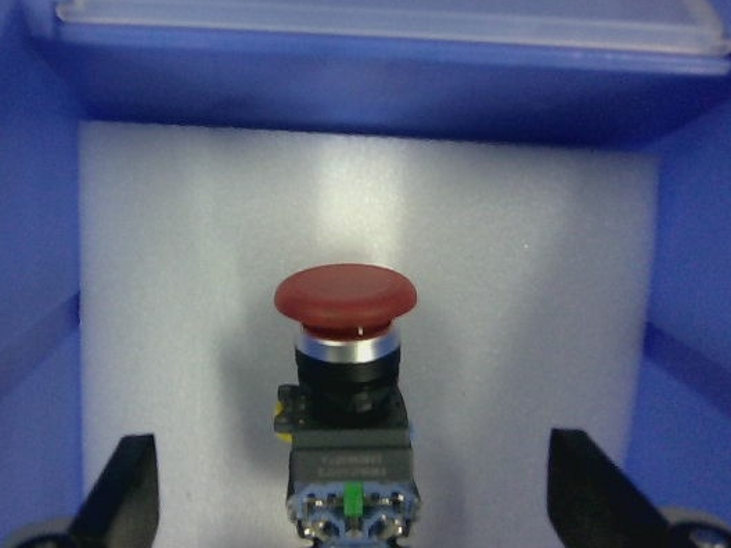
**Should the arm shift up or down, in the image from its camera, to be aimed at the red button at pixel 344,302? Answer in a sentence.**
Going by the hand-eye camera, the hand must shift toward the red button at pixel 344,302 up.

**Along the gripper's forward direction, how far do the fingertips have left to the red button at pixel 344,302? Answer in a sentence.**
The fingertips would draw even with the red button at pixel 344,302 after a forward move of 0.5 inches.

